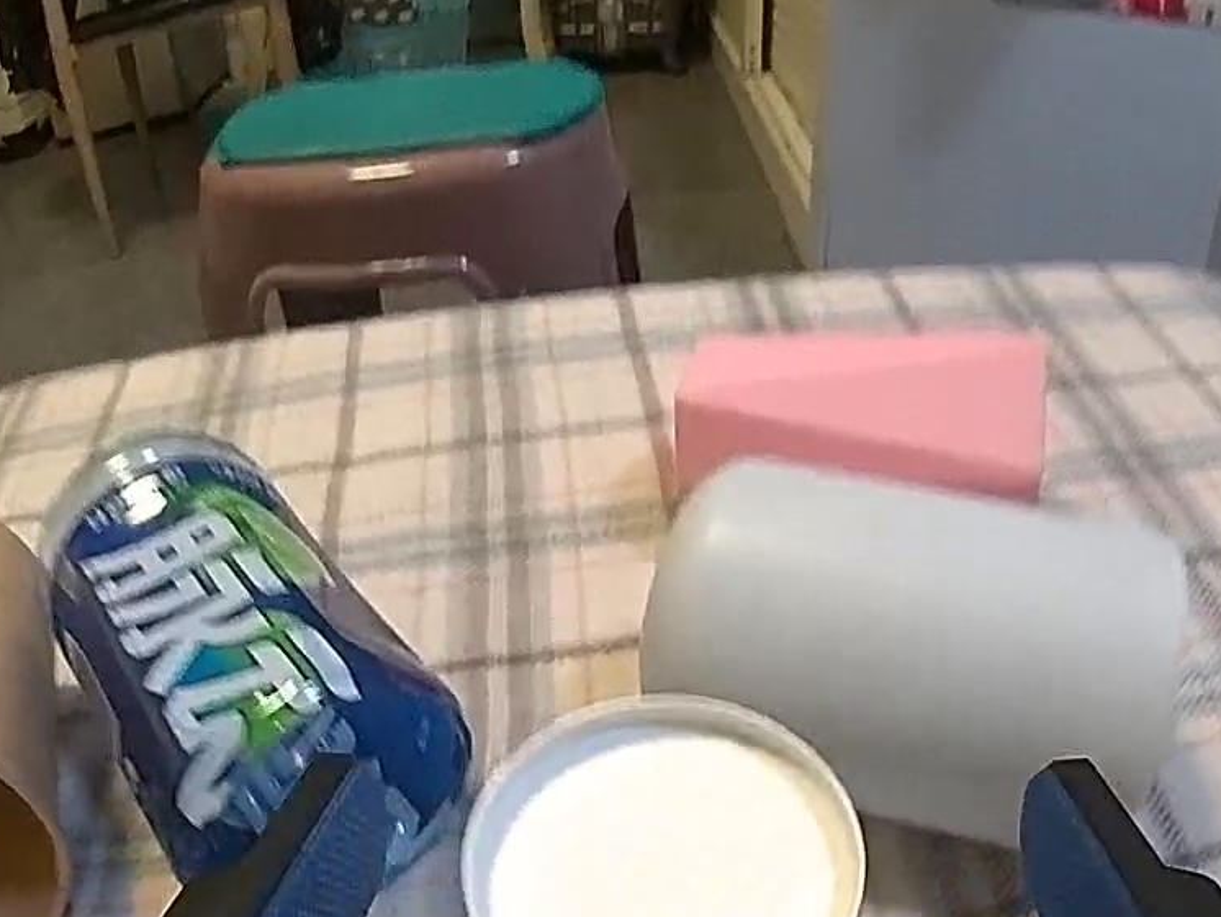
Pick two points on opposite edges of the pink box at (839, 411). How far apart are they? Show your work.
Real size ≈ 9.6 cm
Opposite edges: (674, 408), (1048, 417)
Size in the image = √((1048 - 674)² + (417 - 408)²) = 374 px
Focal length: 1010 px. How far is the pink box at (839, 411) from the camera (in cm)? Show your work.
Depth = focal length × real size / size in the image = 1010 × 9.6 / 374 = 25.9 cm
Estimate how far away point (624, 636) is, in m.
0.263
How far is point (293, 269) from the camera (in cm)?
67.4
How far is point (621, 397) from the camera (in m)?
0.342
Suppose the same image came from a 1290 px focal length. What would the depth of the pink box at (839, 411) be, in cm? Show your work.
Depth = focal length × real size / size in the image = 1290 × 9.6 / 374 = 33.1 cm
